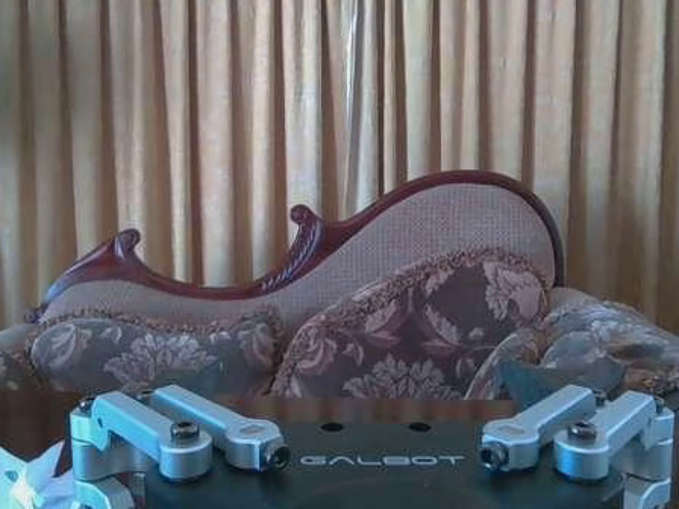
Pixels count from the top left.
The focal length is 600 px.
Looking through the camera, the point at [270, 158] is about 8 ft away.
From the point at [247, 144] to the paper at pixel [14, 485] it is 7 ft.
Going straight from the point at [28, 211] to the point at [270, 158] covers 3 ft.
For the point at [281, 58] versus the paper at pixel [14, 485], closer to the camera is the paper at pixel [14, 485].
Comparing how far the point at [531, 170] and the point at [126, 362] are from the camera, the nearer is the point at [126, 362].
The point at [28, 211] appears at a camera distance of 8 ft.
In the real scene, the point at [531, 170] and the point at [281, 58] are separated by 4 ft, point to point.
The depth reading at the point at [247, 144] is 8 ft.
